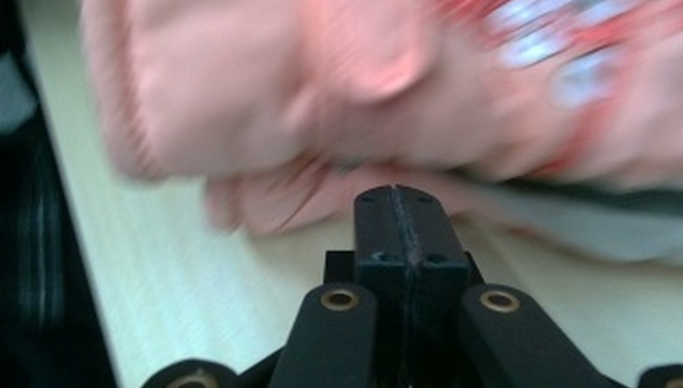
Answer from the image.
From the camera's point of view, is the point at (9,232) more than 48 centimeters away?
No
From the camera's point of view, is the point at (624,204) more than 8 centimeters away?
Yes
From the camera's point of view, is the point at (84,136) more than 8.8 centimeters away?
Yes
